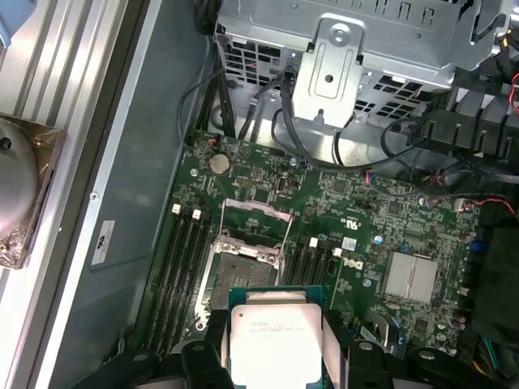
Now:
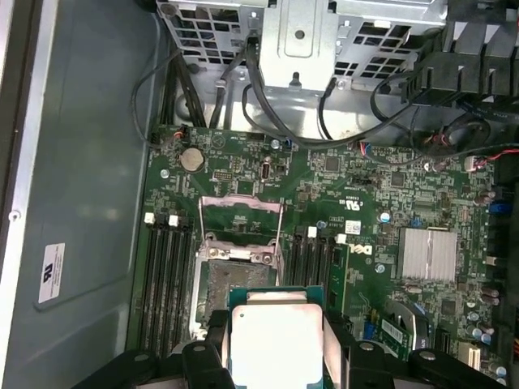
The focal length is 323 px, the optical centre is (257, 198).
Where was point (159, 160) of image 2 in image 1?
[191, 160]
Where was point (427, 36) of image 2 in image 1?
[435, 94]
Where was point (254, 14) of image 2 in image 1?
[293, 55]
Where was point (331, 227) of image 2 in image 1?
[330, 240]
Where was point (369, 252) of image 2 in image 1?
[360, 267]
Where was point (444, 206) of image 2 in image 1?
[431, 238]
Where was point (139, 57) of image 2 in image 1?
[190, 72]
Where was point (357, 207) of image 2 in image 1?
[355, 227]
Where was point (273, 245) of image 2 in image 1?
[278, 248]
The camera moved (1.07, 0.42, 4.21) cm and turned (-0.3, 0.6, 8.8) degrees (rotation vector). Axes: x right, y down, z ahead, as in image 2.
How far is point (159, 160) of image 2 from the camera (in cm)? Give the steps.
Match in image 1: (191, 160)
Lens distortion: small
Without the rotation = (191, 160) rotated by (0.3, -0.6, -8.8) degrees = (182, 169)
Parallax in x = 182 - 159 = 23 px
Pixels from centre = 182 - 257 = -75 px
Depth = (focal length * move right - pixels from centre * move ahead) / parallax = (323 * 1.07 - (-75) * 4.21) / 23 = (345.61 - (-315.75)) / 23 = 661.36 / 23 = 28.8 cm
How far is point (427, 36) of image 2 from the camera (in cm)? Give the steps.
Match in image 1: (435, 94)
Lens distortion: small
Without the rotation = (435, 94) rotated by (0.3, -0.6, -8.8) degrees = (413, 67)
Parallax in y = 67 - 36 = 31 px
Pixels from centre = 67 - 198 = -131 px
Depth = (focal length * move down - pixels from centre * move ahead) / parallax = (323 * 0.42 - (-131) * 4.21) / 31 = (135.66 - (-551.51)) / 31 = 687.17 / 31 = 22.2 cm
